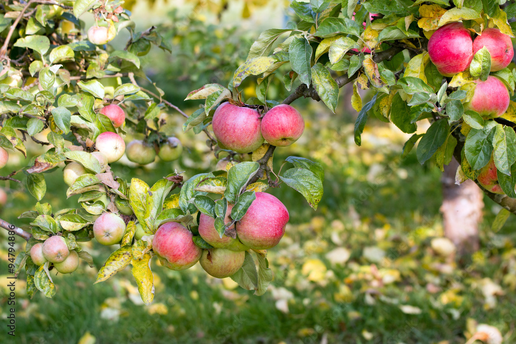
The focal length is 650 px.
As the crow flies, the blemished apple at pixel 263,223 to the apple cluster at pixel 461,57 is 368 millimetres.
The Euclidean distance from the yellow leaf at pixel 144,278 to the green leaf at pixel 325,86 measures 372 millimetres.
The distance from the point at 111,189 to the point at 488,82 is 583 millimetres.
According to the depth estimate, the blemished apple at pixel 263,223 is 869 millimetres from the camera.
